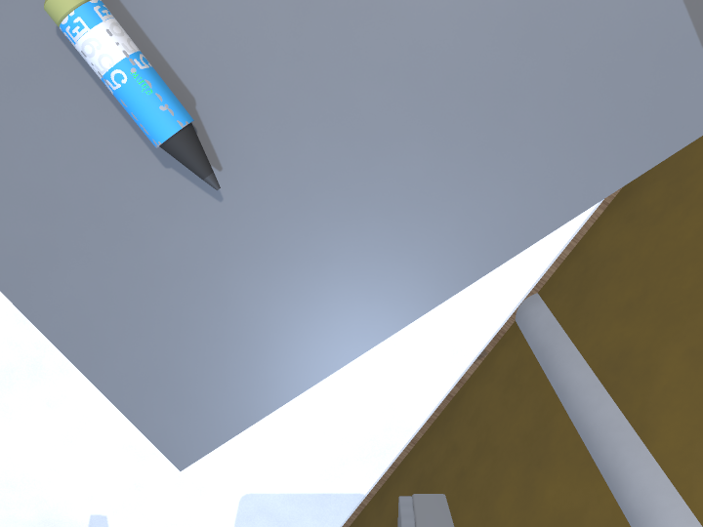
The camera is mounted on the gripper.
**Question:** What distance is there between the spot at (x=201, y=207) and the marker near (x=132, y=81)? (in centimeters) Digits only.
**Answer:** 5.9

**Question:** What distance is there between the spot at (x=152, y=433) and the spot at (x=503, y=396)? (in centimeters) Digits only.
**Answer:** 69.8

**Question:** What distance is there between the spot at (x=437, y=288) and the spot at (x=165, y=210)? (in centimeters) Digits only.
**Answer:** 12.3

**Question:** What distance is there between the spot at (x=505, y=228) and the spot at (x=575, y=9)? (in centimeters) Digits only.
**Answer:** 9.0

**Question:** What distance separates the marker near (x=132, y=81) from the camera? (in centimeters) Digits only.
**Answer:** 23.4

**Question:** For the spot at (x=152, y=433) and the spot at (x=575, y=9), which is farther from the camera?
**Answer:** spot at (x=152, y=433)

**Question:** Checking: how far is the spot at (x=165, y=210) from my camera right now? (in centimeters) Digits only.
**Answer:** 27.0

